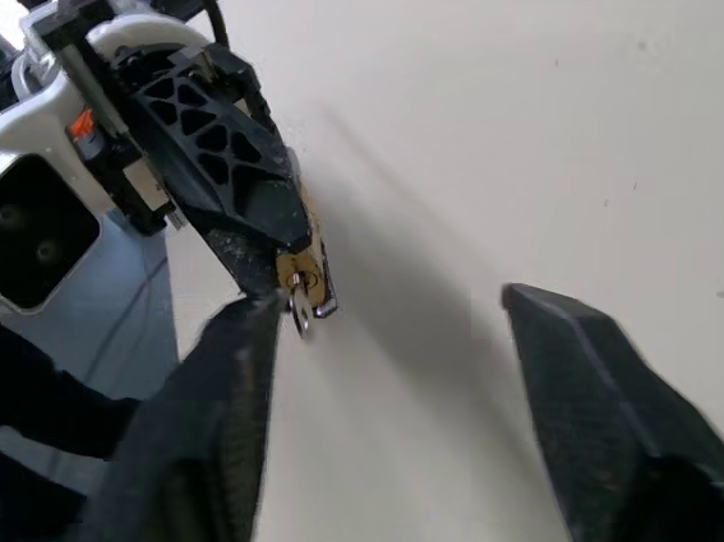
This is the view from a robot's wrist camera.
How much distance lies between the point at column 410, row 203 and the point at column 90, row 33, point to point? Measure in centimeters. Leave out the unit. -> 17.5
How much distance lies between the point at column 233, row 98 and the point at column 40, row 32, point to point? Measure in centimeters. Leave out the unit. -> 5.0
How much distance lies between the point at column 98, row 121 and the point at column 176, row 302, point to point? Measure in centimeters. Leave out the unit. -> 20.2
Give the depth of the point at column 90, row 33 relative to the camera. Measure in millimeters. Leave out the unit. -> 147
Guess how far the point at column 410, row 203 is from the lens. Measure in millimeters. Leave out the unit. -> 278
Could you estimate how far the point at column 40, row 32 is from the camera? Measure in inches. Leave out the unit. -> 4.4
